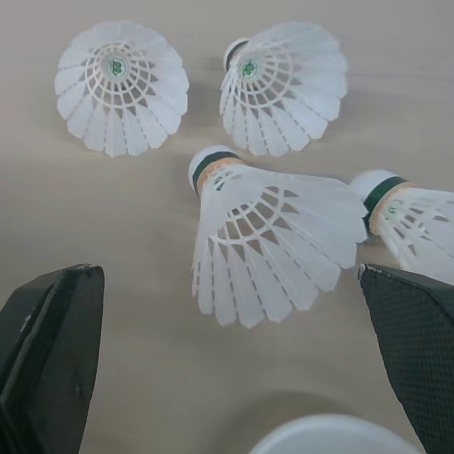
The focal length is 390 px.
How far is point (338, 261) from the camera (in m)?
0.15
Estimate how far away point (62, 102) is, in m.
0.23
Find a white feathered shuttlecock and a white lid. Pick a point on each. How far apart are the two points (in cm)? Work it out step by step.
White feathered shuttlecock: pixel (285, 86), depth: about 22.0 cm
White lid: pixel (215, 148), depth: about 21.1 cm
Difference across the image: about 5.6 cm
Depth difference = 22.0 - 21.1 = 0.9 cm
Distance = sqrt(difference across the image^2 + depth difference^2) = sqrt(5.6^2 + 0.9^2) = 5.7 cm
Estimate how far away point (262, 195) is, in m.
0.17
